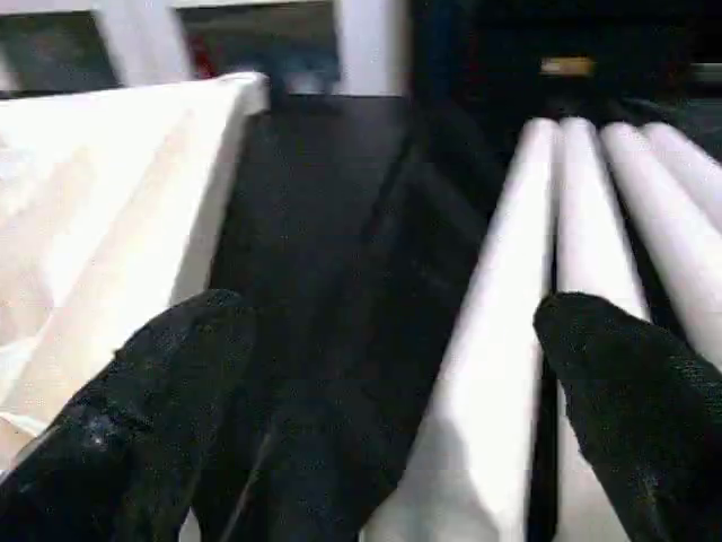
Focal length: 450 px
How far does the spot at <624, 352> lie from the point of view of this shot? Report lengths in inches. 2.8 in
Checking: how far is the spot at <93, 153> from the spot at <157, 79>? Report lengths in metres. 0.390 m
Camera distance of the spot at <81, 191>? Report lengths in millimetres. 313 mm
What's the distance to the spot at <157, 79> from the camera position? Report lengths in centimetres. 67.4 cm
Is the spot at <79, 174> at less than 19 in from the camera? yes
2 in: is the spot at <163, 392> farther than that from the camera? yes
